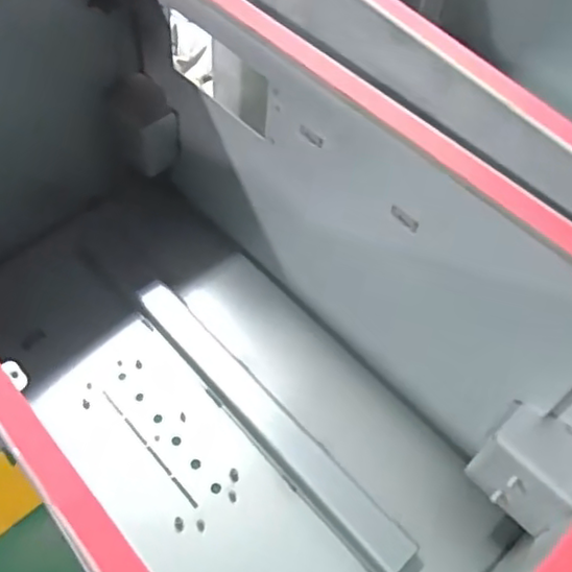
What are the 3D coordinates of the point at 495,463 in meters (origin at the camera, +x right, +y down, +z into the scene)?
(0.148, 0.126, 0.530)

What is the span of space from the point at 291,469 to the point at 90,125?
16.23 inches

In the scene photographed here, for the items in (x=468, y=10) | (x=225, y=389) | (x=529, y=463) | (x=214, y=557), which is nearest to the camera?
(x=529, y=463)

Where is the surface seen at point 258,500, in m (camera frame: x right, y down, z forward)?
(-0.026, 0.183, 0.616)

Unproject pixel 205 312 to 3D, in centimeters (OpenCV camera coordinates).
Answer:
(-8.4, 2.6, 71.0)

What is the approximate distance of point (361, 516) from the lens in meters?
0.61

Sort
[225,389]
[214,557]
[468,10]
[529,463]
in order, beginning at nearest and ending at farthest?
[529,463] → [214,557] → [225,389] → [468,10]

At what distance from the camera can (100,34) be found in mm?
674

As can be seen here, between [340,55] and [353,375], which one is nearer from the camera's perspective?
[340,55]

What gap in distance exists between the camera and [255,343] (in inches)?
27.18

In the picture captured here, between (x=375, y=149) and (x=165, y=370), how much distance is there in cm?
31.4

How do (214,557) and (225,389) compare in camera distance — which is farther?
(225,389)

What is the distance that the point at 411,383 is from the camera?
65.4cm

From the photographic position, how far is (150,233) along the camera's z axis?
0.77 metres

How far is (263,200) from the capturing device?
64.1 centimetres

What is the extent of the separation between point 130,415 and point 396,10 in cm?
41.6

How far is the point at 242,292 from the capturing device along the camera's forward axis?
0.72 metres

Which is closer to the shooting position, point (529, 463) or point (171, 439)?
point (529, 463)

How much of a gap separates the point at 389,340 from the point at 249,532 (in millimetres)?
208

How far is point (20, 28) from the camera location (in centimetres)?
58.7

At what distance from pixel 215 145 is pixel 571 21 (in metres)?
0.39

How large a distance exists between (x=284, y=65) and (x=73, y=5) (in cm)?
26.5

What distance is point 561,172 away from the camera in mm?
453
